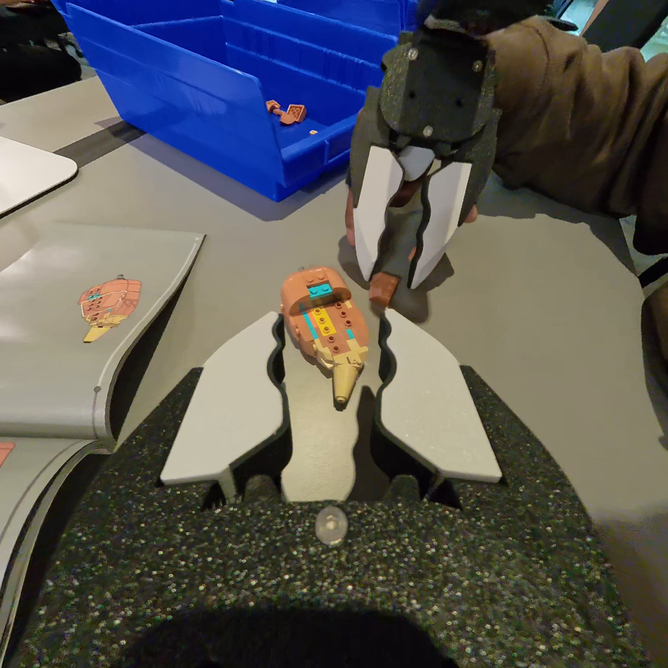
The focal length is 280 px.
From the camera's point of view, how much farther is the moulded plastic bin at <188, 90> than the open instruction booklet at <83, 325>? Round it.
Just about 8 cm.
From the camera's point of view, how much farther is the small reddish-brown sloped lego brick at <383, 287> than the salmon-orange brick-built lego model at <323, 321>? Round it.
Just about 3 cm.
From the camera's point of view, how much farther is pixel <591, 103> than pixel <35, 341>? Round it.
Just about 9 cm.
From the camera's point of view, how much farther is pixel <193, 170> than pixel <78, 469>? Round it.
Just about 16 cm.
dist the small reddish-brown sloped lego brick at <383, 287> to the salmon-orange brick-built lego model at <323, 321>? Round it.
About 6 cm.
Can you tell how far pixel <418, 299> is from the camera? Round it.
The camera is 23 cm from pixel <418, 299>.
How much further from the lens than pixel <454, 395> is pixel <160, 162>? Round it.
Roughly 23 cm.
